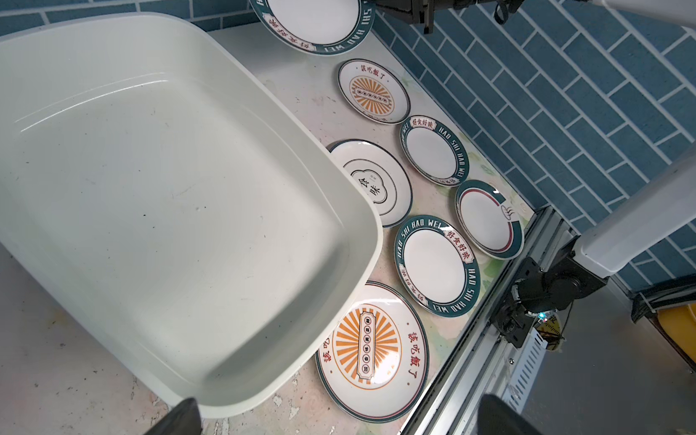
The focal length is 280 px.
I need to know if point (503, 209) is closer than 83 centimetres to the camera.
A) Yes
B) No
Answer:
A) Yes
From this vantage point, how far off is point (483, 405)?
A) 8 centimetres
B) 12 centimetres
Answer:
A) 8 centimetres
Tell me the distance from the viewpoint to point (514, 229).
A) 63 centimetres
B) 29 centimetres
Answer:
A) 63 centimetres
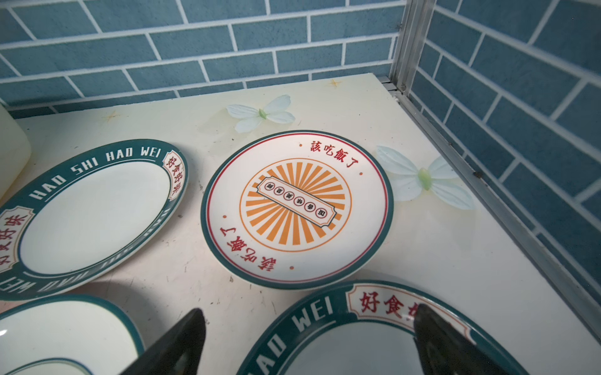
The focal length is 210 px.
I need to know if point (329, 115) is closer than 51 centimetres to the camera.
A) Yes
B) No
Answer:
A) Yes
From this vantage point, how far off is point (359, 51)?
A) 7 centimetres
B) 38 centimetres
C) 12 centimetres
D) 22 centimetres
Answer:
B) 38 centimetres
Tell me the distance from the viewpoint to point (254, 34).
A) 67 centimetres
B) 34 centimetres
Answer:
B) 34 centimetres
